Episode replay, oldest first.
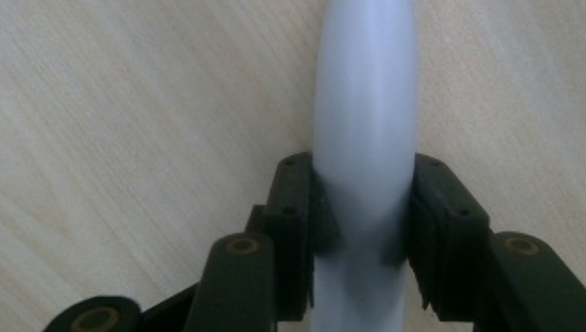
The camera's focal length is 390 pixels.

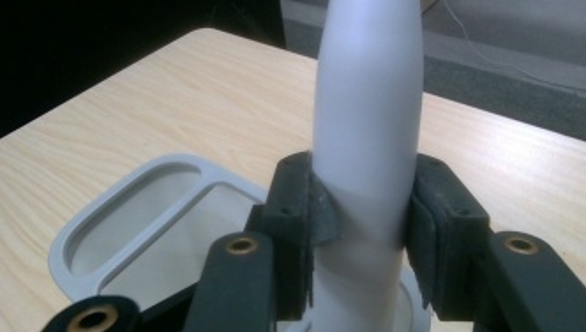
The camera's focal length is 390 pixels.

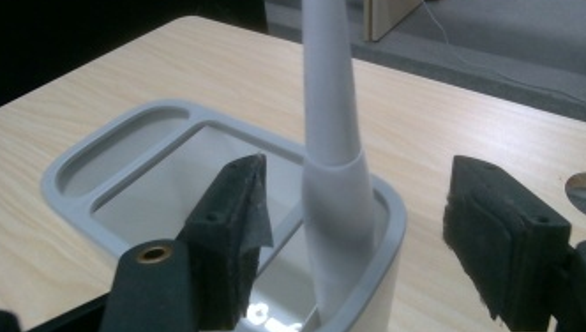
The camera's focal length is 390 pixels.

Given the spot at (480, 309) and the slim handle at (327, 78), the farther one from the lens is the spot at (480, 309).
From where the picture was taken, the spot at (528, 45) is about 1.57 metres away.
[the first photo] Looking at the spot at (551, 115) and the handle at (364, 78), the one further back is the spot at (551, 115).
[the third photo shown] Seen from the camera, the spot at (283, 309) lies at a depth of 0.23 metres.
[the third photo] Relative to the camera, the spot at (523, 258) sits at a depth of 0.07 metres.
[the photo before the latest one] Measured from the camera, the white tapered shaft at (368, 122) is 0.08 metres away.
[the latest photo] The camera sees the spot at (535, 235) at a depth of 0.07 metres.
